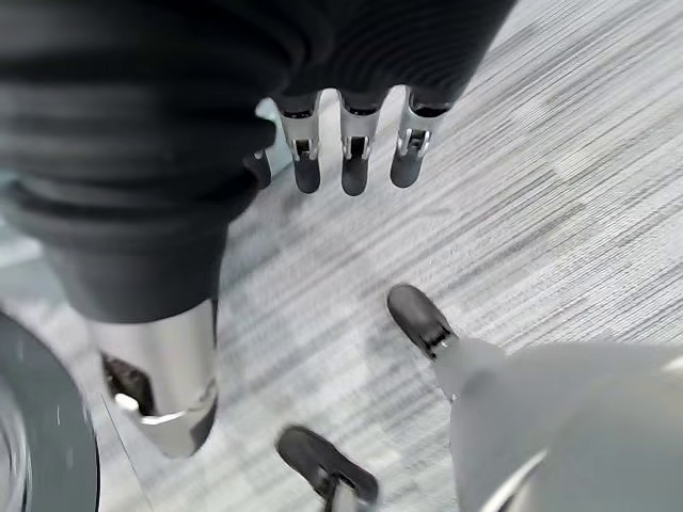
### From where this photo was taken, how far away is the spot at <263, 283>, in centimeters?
About 60.5 cm.

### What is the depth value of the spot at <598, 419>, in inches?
About 6.2 in.

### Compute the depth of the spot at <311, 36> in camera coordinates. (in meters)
About 0.059 m.

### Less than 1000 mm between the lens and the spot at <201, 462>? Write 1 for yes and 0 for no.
1

